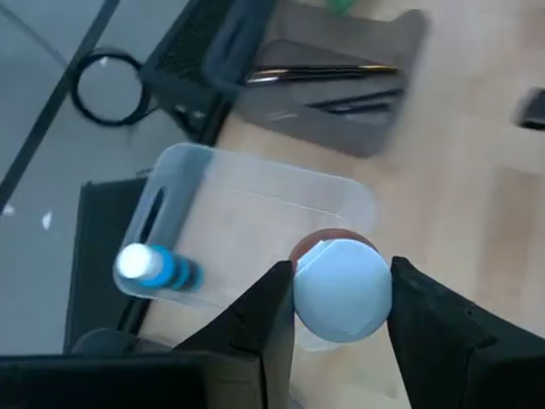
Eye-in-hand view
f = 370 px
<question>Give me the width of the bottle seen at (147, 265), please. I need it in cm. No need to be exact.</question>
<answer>3</answer>
